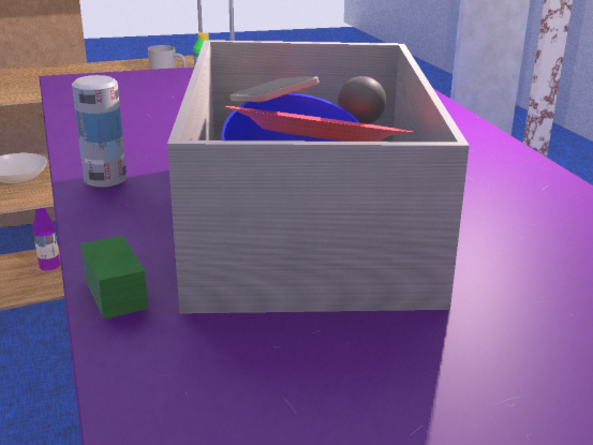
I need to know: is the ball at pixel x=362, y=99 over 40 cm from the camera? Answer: Yes.
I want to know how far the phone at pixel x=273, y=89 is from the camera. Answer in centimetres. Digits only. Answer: 81.0
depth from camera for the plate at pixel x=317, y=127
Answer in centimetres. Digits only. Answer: 71.2
